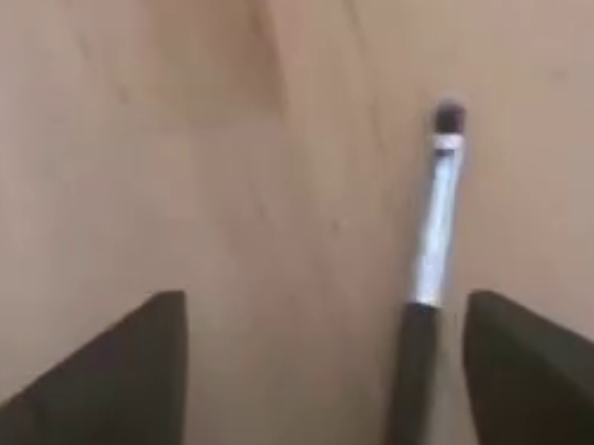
measured depth of the spot at pixel (486, 46) = 5.6in
sensor-to-spot at pixel (164, 249) distance = 4.9in
point-to-point distance the spot at pixel (543, 190)–the spot at pixel (261, 349) = 2.3in
the spot at pixel (488, 285) camera distance = 5.2in
line length the spot at pixel (379, 282) to the spot at pixel (486, 46) = 2.0in
